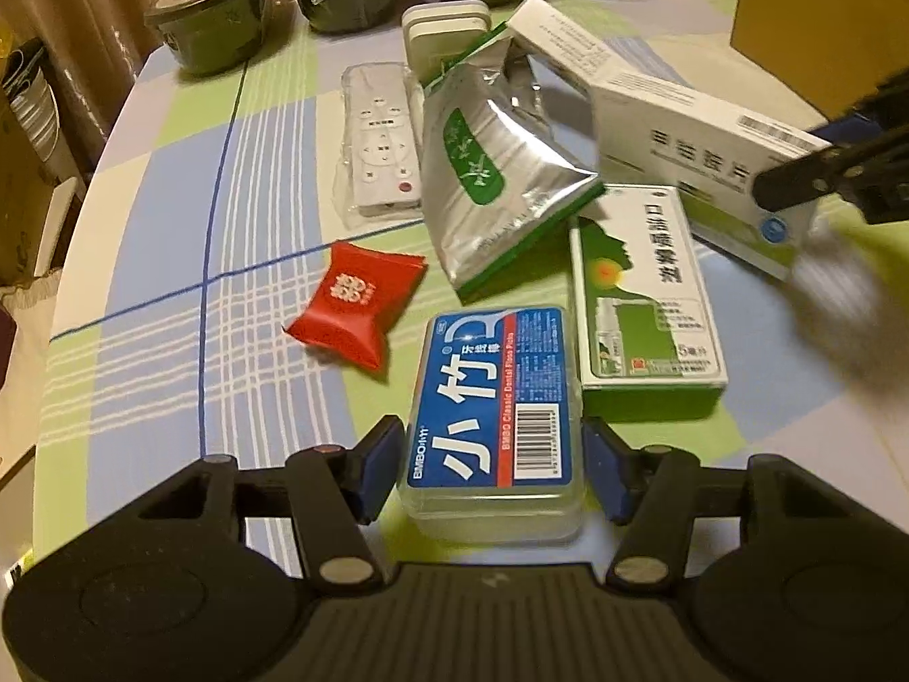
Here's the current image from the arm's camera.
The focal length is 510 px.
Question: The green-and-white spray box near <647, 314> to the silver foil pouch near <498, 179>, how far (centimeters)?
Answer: Approximately 9.1 cm.

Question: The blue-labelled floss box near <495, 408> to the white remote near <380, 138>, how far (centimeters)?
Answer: Approximately 20.8 cm.

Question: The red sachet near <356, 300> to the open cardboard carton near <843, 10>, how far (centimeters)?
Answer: Approximately 39.3 cm.

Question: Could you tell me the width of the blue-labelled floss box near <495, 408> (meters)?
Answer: Approximately 0.049 m.

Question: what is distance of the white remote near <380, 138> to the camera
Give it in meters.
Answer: The depth is 0.288 m.

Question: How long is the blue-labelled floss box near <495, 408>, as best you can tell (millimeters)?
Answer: Best guess, 76 mm.

